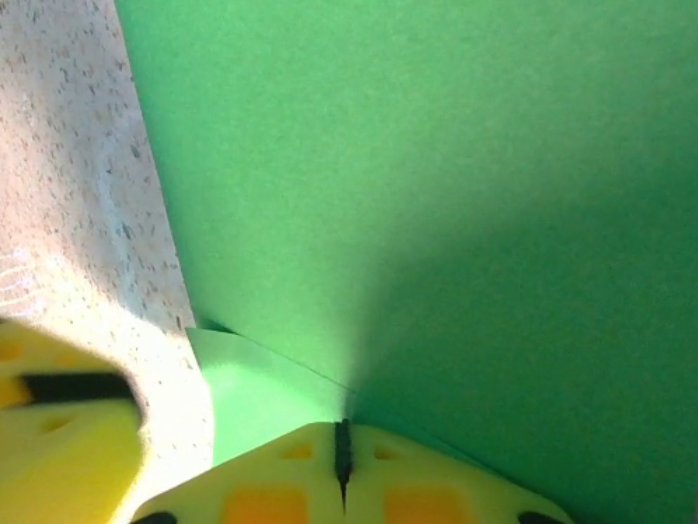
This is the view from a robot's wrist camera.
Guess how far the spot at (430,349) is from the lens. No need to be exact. roughly 0.08m
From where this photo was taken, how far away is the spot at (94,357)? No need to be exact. roughly 0.12m
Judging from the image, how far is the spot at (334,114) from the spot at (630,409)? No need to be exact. roughly 0.05m
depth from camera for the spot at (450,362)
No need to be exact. roughly 0.07m
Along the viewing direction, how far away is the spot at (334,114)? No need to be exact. roughly 0.07m
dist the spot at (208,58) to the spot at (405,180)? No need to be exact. roughly 0.05m
